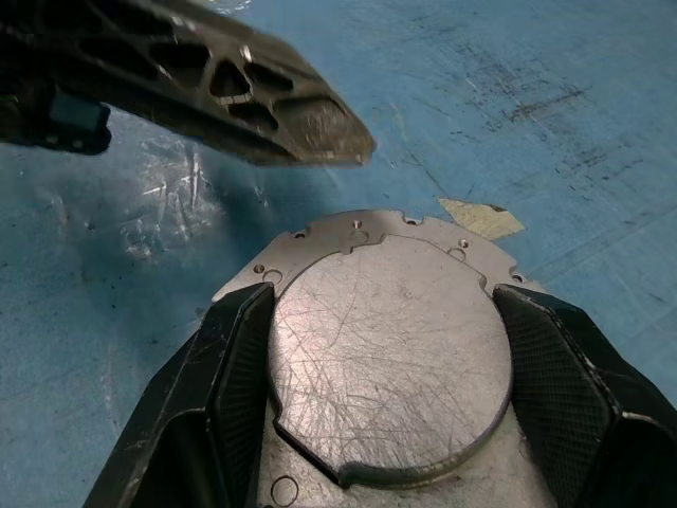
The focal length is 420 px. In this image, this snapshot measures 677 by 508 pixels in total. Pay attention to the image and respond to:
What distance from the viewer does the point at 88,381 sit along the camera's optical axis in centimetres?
12.8

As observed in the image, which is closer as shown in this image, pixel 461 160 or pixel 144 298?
pixel 144 298

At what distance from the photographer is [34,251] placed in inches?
6.00

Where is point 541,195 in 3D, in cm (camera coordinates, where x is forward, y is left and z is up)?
(18.6, -9.2, 2.7)

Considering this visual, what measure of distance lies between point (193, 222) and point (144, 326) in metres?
0.046

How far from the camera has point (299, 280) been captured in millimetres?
102

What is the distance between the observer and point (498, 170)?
19.3 centimetres

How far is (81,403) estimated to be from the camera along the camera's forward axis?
4.88 inches

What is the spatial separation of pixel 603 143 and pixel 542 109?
3.5cm

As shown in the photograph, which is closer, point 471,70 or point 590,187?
point 590,187

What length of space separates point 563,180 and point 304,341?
16.0 cm

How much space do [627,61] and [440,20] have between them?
11.6cm

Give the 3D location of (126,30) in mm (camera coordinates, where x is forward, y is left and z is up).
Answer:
(82, 41, 45)

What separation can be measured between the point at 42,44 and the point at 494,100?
20.7cm

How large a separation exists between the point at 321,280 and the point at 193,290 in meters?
0.065

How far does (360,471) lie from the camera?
7.5cm

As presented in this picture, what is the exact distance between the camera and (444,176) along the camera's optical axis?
0.621 ft

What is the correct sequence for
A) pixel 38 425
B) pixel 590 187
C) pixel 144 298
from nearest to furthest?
pixel 38 425 → pixel 144 298 → pixel 590 187

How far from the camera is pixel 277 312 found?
95 mm

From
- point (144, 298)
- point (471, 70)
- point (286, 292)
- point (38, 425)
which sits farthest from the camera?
point (471, 70)

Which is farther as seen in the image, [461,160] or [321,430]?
[461,160]

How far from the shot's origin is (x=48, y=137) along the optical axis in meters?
0.096

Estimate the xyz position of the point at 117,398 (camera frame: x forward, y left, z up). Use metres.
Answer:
(0.125, 0.065, -0.043)
